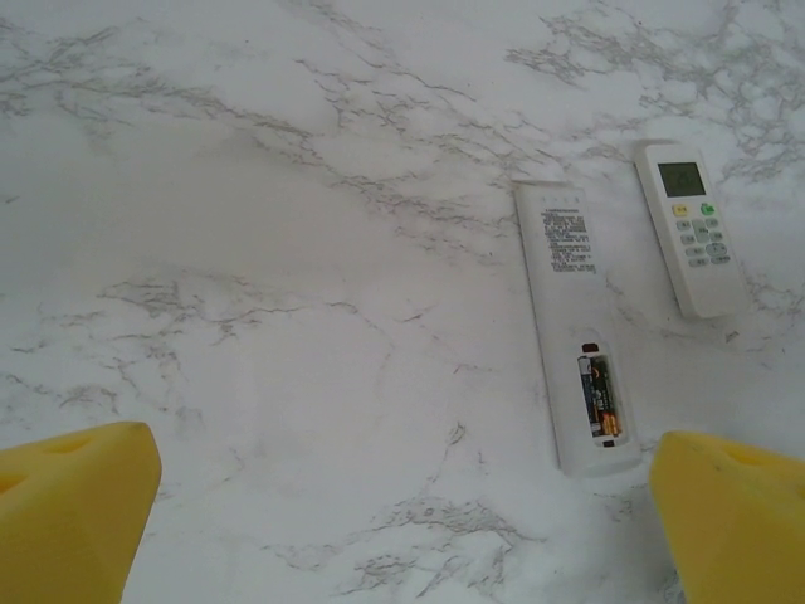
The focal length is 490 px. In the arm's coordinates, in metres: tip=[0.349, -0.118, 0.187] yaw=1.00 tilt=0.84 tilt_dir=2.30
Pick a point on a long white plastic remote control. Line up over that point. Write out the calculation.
Long white plastic remote control: at (683, 204)
Where the gripper would land: (309, 447)
Error right in the picture ≈ 0.252 m
Error up in the picture ≈ 0.168 m
Picture right, in the arm's axes = (cos(yaw), sin(yaw)) = (cos(1.00), sin(1.00)) = (0.540, 0.841)
Picture up, in the arm's axes = (-sin(yaw), cos(yaw)) = (-0.841, 0.540)
Move = error right · picture right + error up · picture up = 0.252 · (0.540, 0.841) + 0.168 · (-0.841, 0.540) = (-0.005, 0.303) m
Goal = tip + move = (0.349, -0.118) + (-0.005, 0.303) = (0.344, 0.185) m
Length of the move = √((-0.005)² + 0.303²) = 0.303 m
Lined up before moving (within 0.02 m)? 0.303 ≥ 0.02, so no
